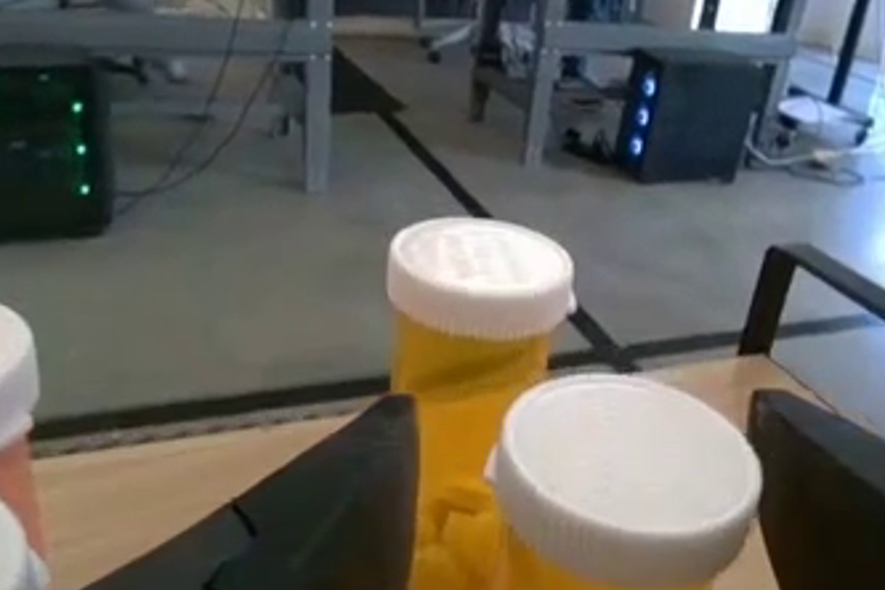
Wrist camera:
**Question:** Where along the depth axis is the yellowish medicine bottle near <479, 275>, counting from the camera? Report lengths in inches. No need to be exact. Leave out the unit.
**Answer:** 5

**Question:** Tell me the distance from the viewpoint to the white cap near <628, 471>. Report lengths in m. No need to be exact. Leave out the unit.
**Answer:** 0.08

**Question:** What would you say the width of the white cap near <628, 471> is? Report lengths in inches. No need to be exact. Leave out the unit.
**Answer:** 1

